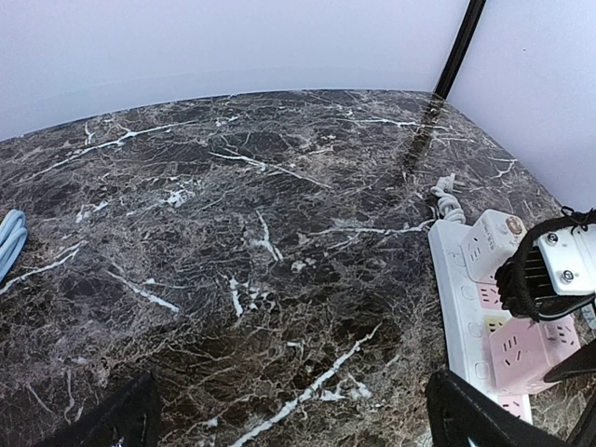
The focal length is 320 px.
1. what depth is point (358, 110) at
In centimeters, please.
57.8 cm.
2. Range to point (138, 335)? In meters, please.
0.239 m.
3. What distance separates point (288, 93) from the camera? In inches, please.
22.8 in.
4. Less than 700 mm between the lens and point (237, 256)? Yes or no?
Yes.
